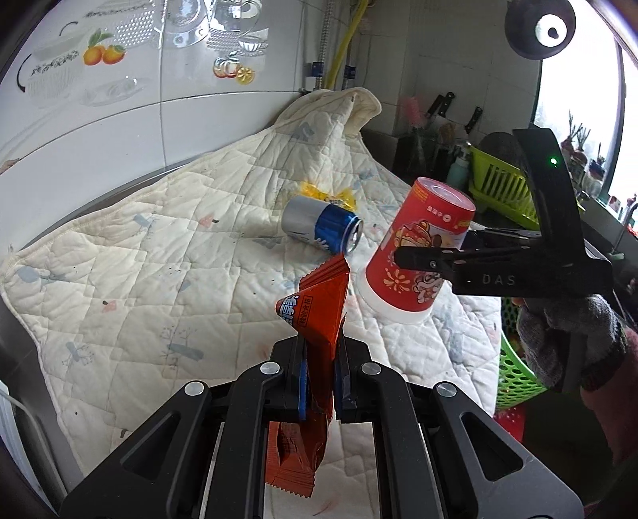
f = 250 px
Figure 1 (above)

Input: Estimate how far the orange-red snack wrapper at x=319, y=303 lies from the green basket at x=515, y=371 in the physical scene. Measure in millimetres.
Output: about 415 mm
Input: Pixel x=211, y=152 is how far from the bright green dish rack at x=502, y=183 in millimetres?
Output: about 713 mm
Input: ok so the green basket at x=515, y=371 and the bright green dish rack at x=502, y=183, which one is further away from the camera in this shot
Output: the bright green dish rack
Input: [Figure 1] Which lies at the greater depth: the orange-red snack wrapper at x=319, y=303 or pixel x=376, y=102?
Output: pixel x=376, y=102
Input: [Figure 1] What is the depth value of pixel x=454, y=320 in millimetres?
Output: about 281 mm
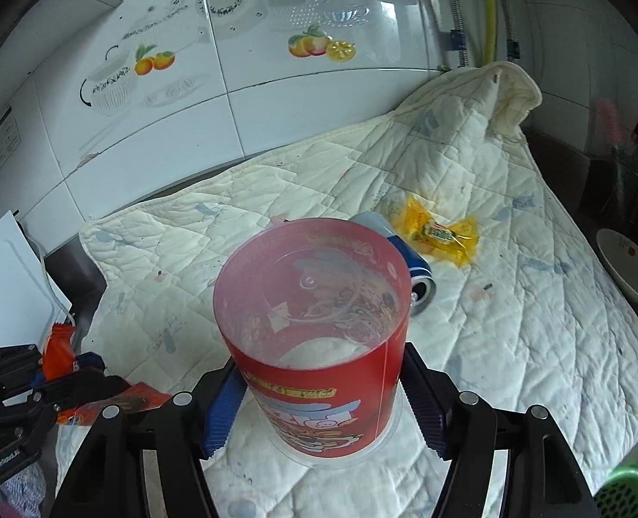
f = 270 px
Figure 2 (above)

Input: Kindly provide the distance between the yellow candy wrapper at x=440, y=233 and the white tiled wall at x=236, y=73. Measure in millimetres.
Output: about 347 mm
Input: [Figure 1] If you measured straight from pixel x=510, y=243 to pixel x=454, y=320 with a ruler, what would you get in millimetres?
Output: about 175 mm
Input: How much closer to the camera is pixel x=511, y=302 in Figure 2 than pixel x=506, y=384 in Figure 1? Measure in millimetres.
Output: 73 mm
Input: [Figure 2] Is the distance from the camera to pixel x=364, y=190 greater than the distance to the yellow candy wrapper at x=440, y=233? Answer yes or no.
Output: yes
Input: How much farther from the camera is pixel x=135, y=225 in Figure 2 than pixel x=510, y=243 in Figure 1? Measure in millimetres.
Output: 206 mm
